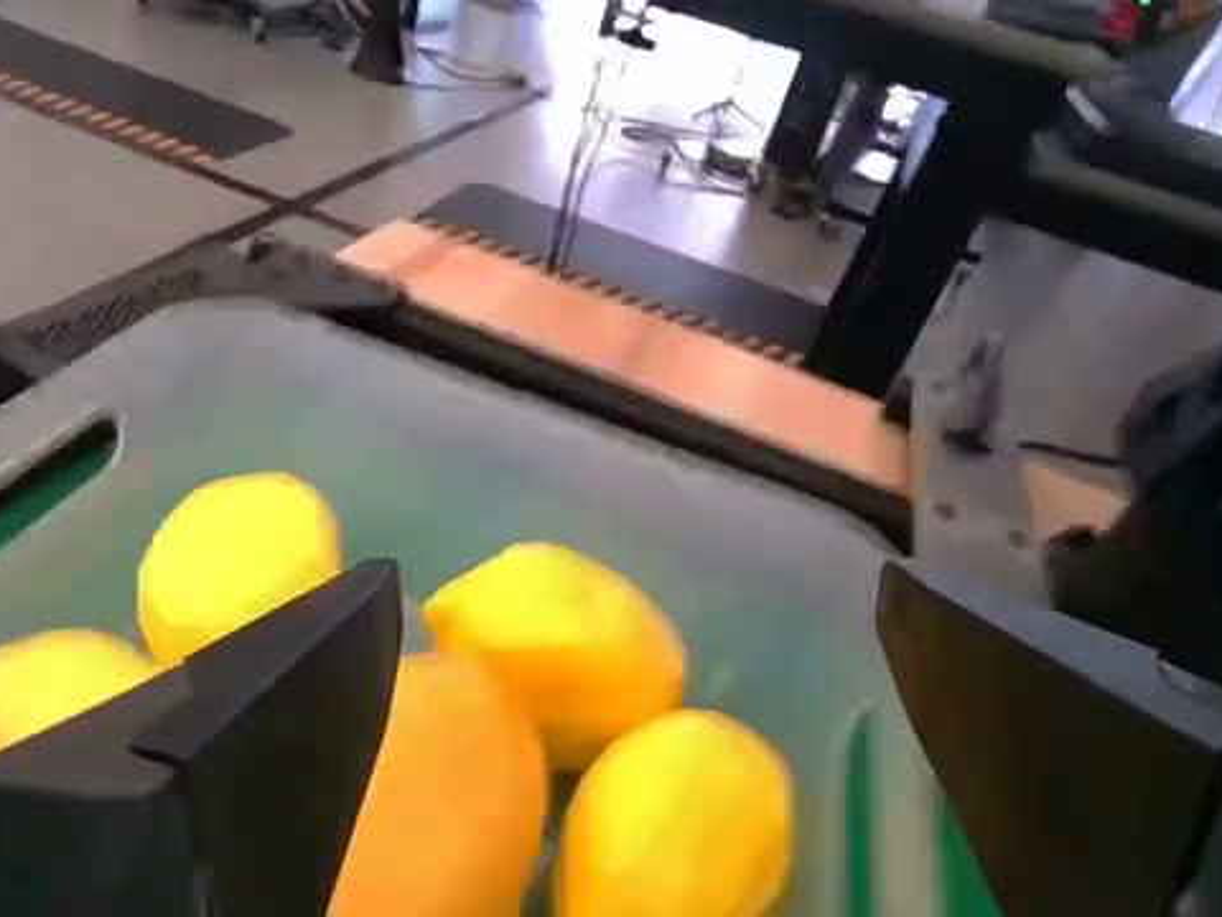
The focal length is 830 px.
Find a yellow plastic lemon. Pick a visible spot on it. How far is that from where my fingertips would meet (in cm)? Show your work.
Where the fingertips would meet: at (643, 611), depth ≈ 11.0 cm
Yellow plastic lemon: at (245, 538), depth ≈ 19.3 cm
Forward = object depth - fingertip depth = 19.3 - 11.0 = 8.3 cm
Right of the fingertips ≈ -8.5 cm
Down from the fingertips ≈ -0.2 cm
Total distance = sqrt(forward^2 + right^2 + down^2) = sqrt(8.3^2 + (-8.5)^2 + (-0.2)^2) = 11.9 cm
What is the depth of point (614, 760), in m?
0.170
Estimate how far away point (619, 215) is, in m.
2.848
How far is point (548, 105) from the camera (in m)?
3.769
